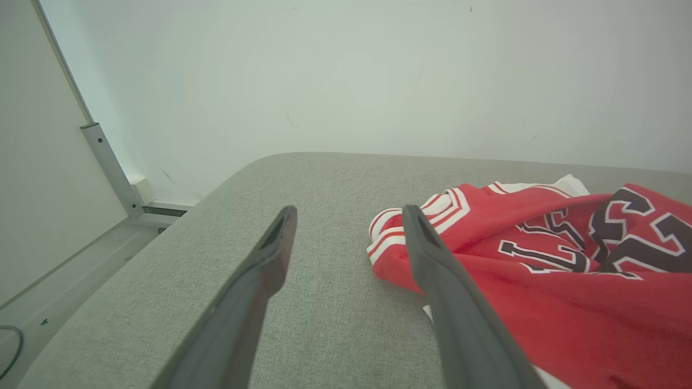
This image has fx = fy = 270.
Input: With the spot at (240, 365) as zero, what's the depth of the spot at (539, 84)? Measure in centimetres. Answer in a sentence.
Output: The spot at (539, 84) is 47.0 centimetres farther back.
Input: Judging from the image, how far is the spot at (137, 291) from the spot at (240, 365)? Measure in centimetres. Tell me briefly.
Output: Close to 27.3 centimetres.
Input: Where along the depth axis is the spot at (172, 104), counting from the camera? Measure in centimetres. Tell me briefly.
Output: Close to 72.6 centimetres.
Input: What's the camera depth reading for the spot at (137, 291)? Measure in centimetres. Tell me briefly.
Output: Somewhere near 25.7 centimetres.
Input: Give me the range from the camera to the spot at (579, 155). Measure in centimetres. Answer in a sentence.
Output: I'd estimate 58.1 centimetres.
